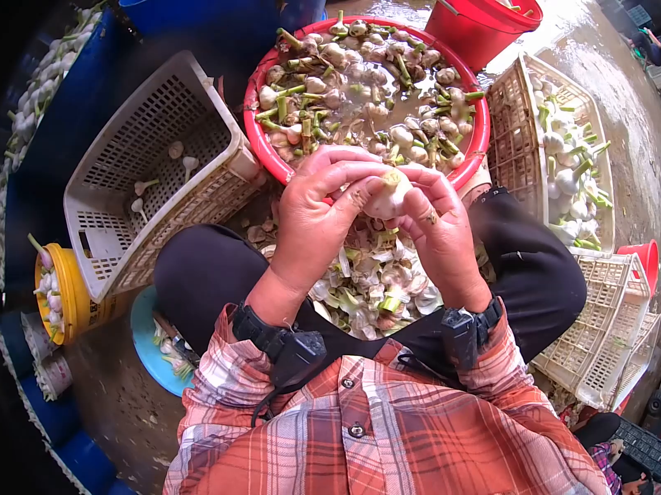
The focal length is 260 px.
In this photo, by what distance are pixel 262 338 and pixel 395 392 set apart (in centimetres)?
14.5

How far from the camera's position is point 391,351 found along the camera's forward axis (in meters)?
0.38

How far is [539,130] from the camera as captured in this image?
0.37 meters

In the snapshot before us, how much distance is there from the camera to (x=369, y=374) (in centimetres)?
27.2

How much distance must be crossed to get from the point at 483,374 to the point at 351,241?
0.43 metres

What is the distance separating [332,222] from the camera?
0.22 metres

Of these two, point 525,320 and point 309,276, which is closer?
point 309,276

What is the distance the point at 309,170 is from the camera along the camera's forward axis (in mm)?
222

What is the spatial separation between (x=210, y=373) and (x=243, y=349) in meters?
0.07

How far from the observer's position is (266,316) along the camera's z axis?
0.744 ft

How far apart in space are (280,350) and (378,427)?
4.53 inches

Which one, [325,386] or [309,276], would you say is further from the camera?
[325,386]

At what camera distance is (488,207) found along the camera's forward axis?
18.80 inches

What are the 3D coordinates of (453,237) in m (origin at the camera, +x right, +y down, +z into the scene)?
(0.118, -0.010, 0.227)

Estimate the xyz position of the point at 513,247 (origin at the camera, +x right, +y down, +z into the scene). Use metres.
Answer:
(0.302, -0.001, 0.345)

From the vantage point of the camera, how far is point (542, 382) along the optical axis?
0.68 m

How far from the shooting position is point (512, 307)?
299 millimetres

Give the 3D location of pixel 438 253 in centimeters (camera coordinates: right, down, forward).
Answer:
(10.4, 0.6, 23.2)

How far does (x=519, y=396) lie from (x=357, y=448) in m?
0.21

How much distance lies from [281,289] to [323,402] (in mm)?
136
